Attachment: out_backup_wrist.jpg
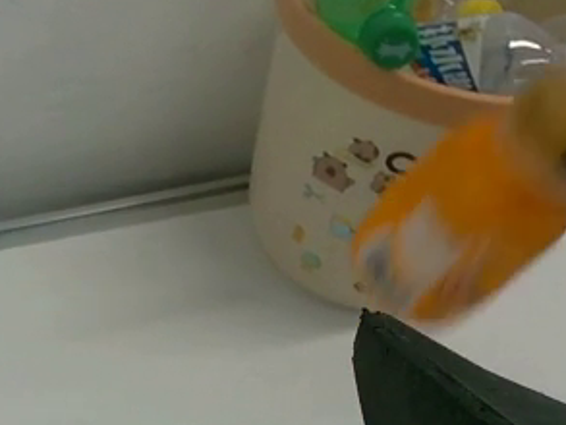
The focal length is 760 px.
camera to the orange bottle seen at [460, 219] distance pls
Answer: Approx. 0.309 metres
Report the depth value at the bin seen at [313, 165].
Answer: Approx. 0.568 metres
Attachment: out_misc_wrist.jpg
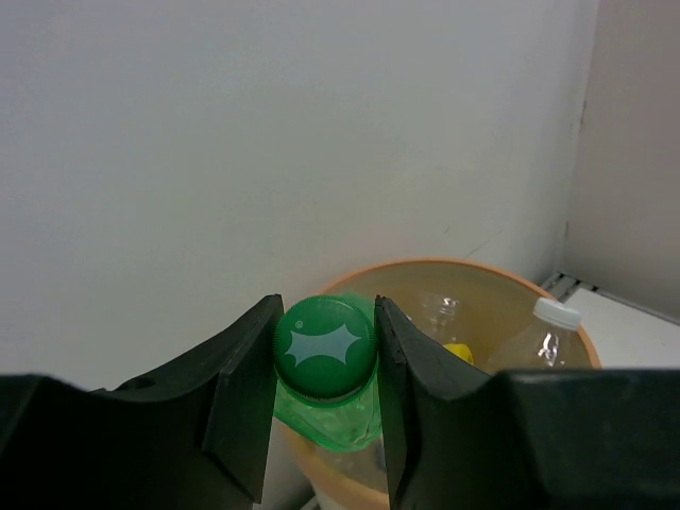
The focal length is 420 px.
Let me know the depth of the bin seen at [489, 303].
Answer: Approx. 0.396 metres
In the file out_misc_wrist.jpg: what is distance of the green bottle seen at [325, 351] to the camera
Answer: Approx. 0.112 metres
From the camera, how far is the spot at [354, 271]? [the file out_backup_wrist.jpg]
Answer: Approx. 0.618 metres
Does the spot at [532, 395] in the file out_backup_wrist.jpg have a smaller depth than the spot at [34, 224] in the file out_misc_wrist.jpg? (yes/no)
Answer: Yes
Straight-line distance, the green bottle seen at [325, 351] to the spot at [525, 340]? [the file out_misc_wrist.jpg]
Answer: Approx. 0.255 metres
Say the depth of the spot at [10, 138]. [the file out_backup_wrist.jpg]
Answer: Approx. 0.623 metres
